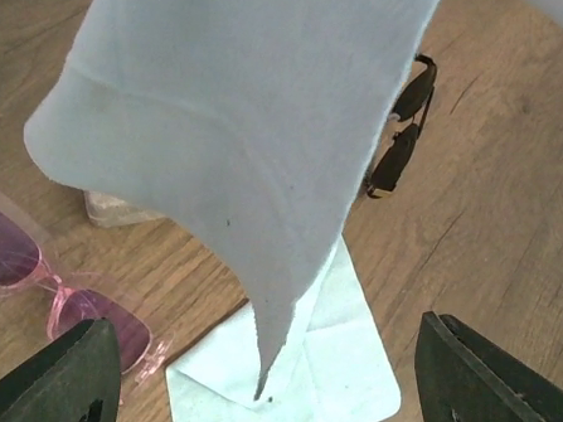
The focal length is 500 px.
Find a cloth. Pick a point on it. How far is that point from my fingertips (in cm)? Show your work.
Where the fingertips would meet: at (268, 346), depth ≈ 9.5 cm
Cloth: at (331, 386), depth ≈ 30.3 cm
Forward = object depth - fingertip depth = 30.3 - 9.5 = 20.8 cm
Right of the fingertips ≈ 4.0 cm
Down from the fingertips ≈ 10.0 cm
Straight-line distance = sqrt(forward^2 + right^2 + down^2) = sqrt(20.8^2 + 4.0^2 + 10.0^2) = 23.4 cm
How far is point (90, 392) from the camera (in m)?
0.080
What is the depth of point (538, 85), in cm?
50.4
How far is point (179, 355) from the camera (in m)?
0.290
